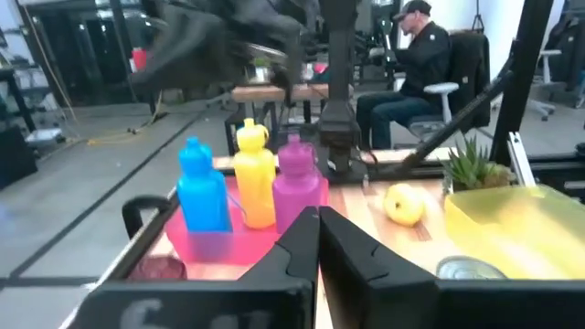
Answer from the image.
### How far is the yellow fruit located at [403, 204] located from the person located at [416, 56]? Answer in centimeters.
182.8 centimeters

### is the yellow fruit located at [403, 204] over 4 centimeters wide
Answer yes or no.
yes

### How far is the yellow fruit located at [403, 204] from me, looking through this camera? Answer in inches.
20.5 inches

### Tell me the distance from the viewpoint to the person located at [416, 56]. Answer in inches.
79.5 inches

